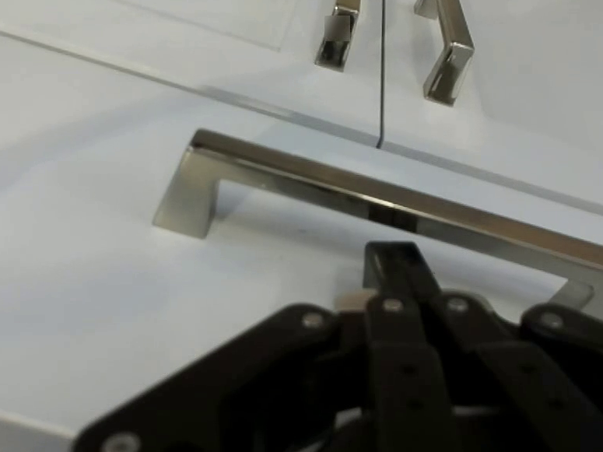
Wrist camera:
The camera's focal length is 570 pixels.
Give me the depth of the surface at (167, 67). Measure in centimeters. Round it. That's 28 centimeters.
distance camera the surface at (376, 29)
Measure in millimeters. The depth is 397 millimeters.
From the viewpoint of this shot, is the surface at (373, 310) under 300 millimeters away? Yes.
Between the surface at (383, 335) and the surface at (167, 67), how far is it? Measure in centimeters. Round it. 21 centimeters
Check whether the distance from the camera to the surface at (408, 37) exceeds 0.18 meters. Yes.
